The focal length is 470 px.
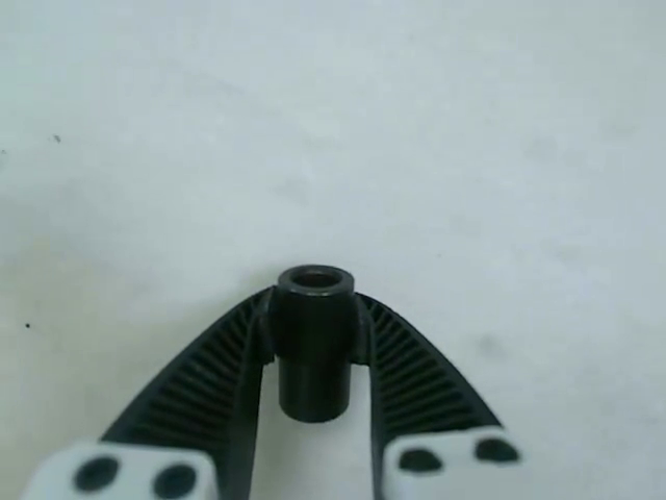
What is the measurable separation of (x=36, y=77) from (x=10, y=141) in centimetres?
2.0

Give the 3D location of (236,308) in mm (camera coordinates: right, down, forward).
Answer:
(-27, 15, 119)

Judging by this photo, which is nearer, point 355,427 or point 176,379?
point 176,379

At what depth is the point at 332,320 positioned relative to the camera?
11.3cm

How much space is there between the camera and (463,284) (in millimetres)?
139

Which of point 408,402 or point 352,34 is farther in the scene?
point 352,34

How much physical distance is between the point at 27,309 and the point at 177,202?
0.06m

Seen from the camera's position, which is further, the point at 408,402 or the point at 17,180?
the point at 17,180

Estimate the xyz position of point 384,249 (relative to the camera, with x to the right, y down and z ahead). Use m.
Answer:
(0.012, 0.000, 0.138)

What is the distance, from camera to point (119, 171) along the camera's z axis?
13.6 cm

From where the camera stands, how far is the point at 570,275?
0.456 ft

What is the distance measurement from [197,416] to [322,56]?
100 mm

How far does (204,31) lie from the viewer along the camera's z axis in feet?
0.44

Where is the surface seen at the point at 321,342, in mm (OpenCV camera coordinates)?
(-6, 22, 115)

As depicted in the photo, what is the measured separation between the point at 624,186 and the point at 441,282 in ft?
0.20

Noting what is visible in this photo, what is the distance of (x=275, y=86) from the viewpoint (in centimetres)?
13.4

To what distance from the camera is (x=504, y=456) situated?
77mm

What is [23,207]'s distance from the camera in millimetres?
137

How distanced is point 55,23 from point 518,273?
0.493ft

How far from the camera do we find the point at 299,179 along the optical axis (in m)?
0.14

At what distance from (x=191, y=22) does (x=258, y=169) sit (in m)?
0.04
